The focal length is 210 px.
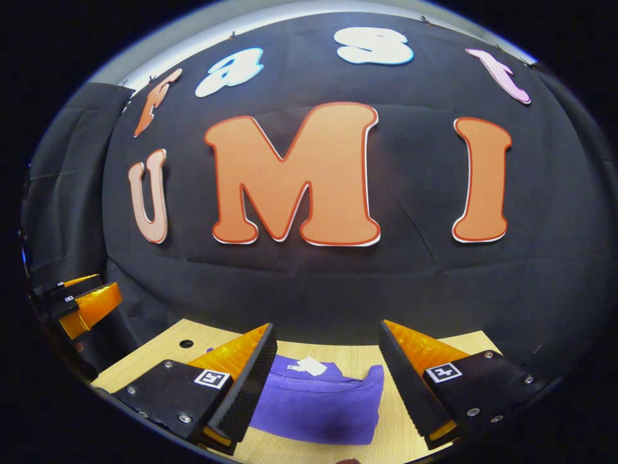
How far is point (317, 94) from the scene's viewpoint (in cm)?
32.5

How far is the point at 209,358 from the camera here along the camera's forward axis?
0.283 feet

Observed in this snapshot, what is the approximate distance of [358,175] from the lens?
345 millimetres

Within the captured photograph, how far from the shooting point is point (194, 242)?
475mm

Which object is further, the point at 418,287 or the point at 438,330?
the point at 438,330

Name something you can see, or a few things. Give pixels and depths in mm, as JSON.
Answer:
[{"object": "white tag", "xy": [309, 366], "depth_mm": 425}, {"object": "light wooden table", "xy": [473, 342], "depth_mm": 392}]

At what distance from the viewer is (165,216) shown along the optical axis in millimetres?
472

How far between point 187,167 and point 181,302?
0.495 metres

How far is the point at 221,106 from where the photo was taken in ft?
1.241

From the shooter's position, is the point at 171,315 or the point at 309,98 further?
the point at 171,315

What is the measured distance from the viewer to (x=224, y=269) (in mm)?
480

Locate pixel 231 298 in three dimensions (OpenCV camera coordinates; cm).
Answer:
(-21.6, 20.6, 51.3)

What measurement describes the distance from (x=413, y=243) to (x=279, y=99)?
43.6cm

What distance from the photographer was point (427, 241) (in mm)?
361

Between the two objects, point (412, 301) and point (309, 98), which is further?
point (412, 301)

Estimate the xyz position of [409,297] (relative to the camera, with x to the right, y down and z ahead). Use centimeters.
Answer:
(22.8, 16.9, 41.0)

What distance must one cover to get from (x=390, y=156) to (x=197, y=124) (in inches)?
18.25

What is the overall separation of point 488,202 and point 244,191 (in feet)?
1.674
